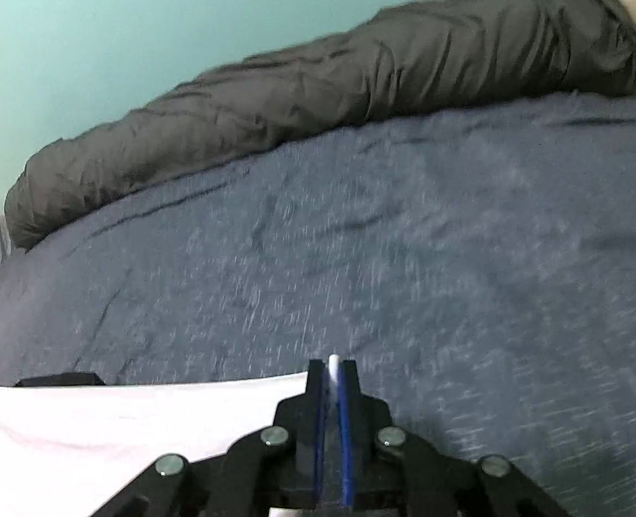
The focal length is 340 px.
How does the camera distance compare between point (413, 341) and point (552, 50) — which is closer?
point (413, 341)

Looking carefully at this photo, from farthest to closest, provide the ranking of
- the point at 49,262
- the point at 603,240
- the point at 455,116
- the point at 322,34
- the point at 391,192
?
the point at 322,34 → the point at 49,262 → the point at 455,116 → the point at 391,192 → the point at 603,240

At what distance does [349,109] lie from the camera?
0.572 m

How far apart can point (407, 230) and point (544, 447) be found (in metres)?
0.235

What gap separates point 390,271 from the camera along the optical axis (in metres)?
0.289

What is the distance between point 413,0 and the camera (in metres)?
0.620

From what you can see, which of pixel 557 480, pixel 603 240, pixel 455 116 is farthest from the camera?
pixel 455 116

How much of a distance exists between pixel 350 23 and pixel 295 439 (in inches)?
35.27

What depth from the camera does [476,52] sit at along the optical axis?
18.69 inches

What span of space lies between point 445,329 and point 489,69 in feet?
1.705

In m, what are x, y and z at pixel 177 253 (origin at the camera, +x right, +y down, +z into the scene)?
(-0.195, -0.009, 0.440)

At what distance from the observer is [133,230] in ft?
1.821

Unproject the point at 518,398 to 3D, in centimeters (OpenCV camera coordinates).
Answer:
(12.2, 8.3, 16.5)

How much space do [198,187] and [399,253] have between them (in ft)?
1.453

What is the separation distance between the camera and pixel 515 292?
227 mm

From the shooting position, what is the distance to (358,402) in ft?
0.322

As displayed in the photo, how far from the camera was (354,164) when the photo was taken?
18.66 inches

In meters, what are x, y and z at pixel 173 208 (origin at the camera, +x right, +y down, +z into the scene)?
(-0.262, -0.094, 0.567)

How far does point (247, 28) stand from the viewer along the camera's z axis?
2.354 ft

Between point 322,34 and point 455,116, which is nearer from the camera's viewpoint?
point 455,116

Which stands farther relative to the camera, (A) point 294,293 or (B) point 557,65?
(B) point 557,65

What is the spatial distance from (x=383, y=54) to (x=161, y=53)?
2.092ft

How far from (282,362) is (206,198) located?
39.9cm
